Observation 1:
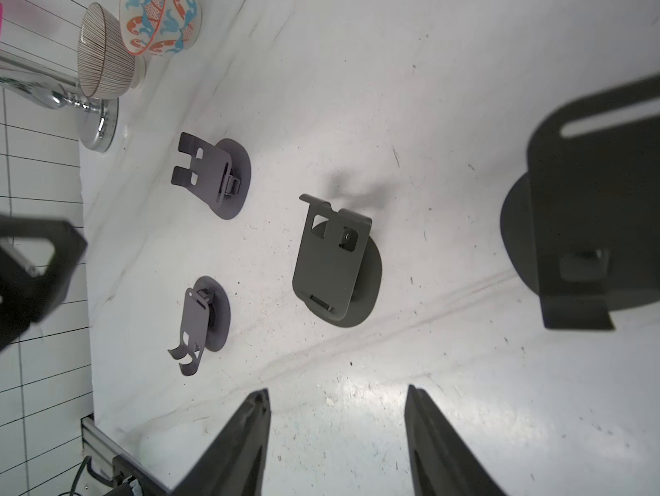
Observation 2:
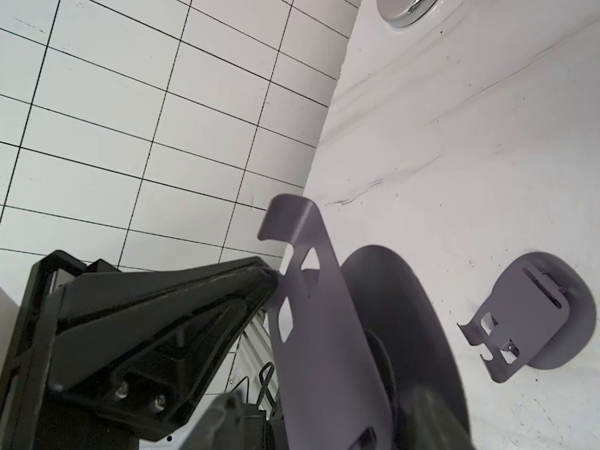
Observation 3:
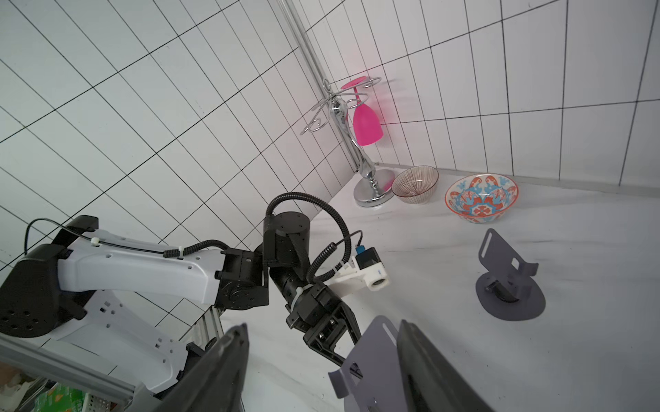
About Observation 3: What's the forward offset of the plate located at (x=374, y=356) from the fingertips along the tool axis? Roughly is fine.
Approx. 5 cm
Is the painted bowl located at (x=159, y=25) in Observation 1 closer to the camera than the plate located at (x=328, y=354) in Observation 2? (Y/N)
N
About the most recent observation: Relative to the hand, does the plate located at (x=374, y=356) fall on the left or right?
Right
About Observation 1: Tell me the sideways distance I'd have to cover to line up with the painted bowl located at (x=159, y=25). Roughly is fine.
19 cm left
